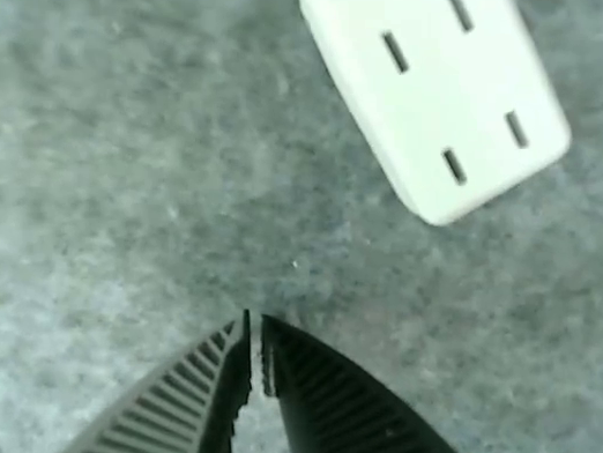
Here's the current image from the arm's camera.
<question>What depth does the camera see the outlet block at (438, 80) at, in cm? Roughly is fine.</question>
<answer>9cm</answer>
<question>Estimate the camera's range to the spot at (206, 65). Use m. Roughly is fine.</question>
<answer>0.11m</answer>
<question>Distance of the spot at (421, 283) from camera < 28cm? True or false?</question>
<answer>True</answer>
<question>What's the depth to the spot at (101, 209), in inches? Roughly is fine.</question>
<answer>5in</answer>
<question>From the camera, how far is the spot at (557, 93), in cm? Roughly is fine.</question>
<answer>11cm</answer>
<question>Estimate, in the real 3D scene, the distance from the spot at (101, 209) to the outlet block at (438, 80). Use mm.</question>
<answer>75mm</answer>
